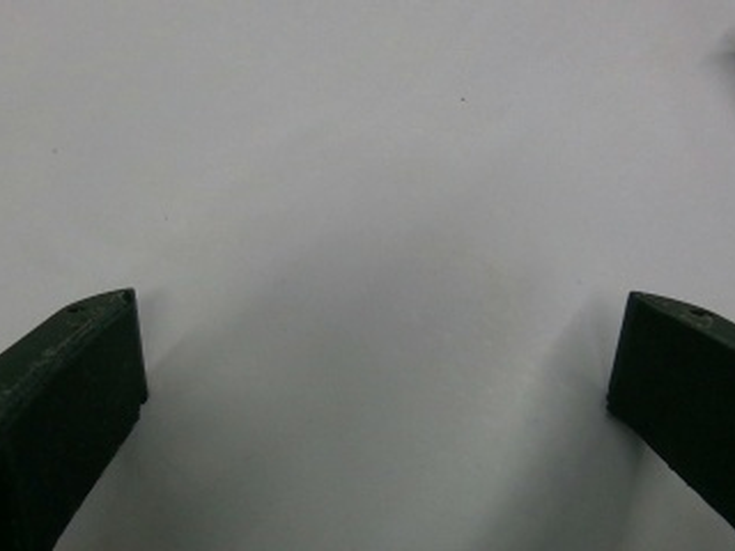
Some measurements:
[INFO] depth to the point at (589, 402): 10.1 centimetres
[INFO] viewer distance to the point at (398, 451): 9.4 centimetres
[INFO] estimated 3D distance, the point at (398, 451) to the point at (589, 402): 3.9 centimetres
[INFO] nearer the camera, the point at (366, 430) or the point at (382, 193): The point at (366, 430)
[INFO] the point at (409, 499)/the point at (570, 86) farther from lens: The point at (570, 86)
